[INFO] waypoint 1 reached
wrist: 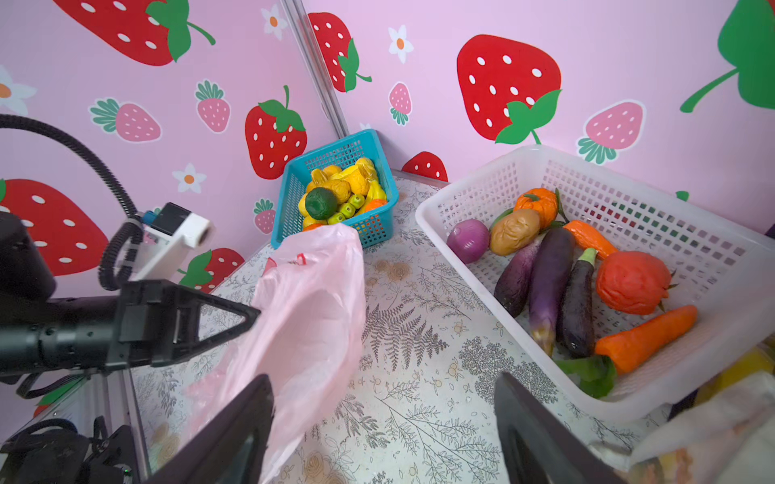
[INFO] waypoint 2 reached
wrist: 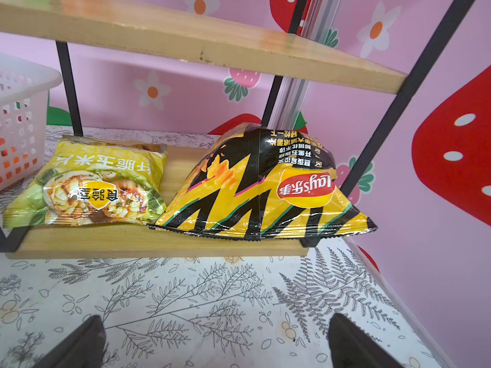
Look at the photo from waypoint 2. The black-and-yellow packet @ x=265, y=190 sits 12.6 cm from the gripper's fingertips.
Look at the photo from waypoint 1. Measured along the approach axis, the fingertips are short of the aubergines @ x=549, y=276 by 24.2 cm.
